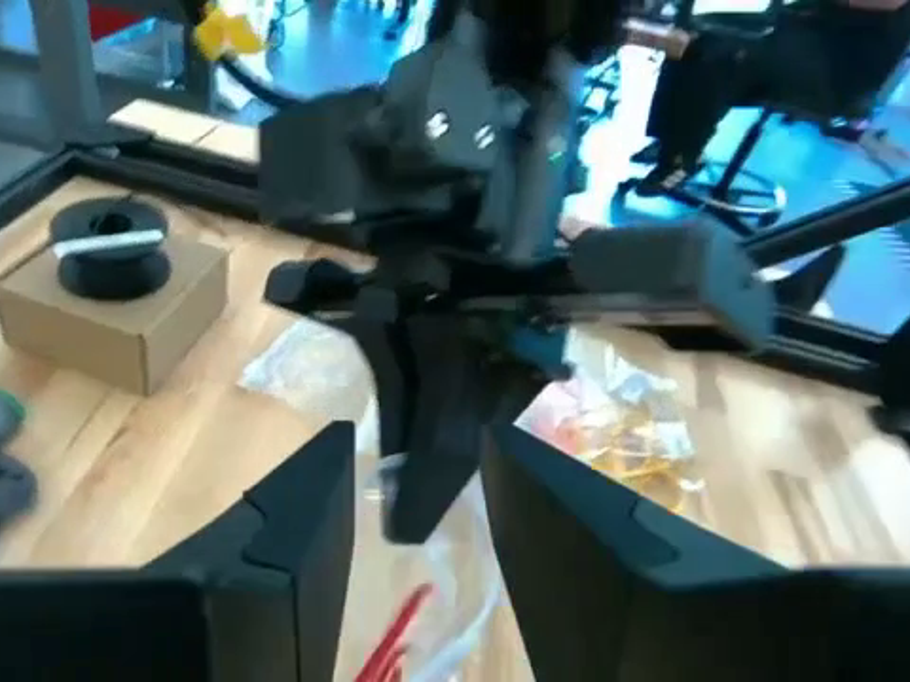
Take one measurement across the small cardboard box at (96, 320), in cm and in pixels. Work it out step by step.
Actual size: about 13.7 cm
Edges: (3, 330), (221, 308)
Size in pixels = sqrt((221 - 3)^2 + (330 - 308)^2) = 219 px
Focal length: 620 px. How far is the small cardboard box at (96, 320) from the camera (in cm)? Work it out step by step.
Depth = focal length * actual size / size in pixels = 620 * 13.7 / 219 = 38.8 cm
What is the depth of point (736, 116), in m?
2.35
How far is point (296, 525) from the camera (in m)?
0.07
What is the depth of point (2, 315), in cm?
37.4
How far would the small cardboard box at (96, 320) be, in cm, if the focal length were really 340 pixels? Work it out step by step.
Depth = focal length * actual size / size in pixels = 340 * 13.7 / 219 = 21.3 cm
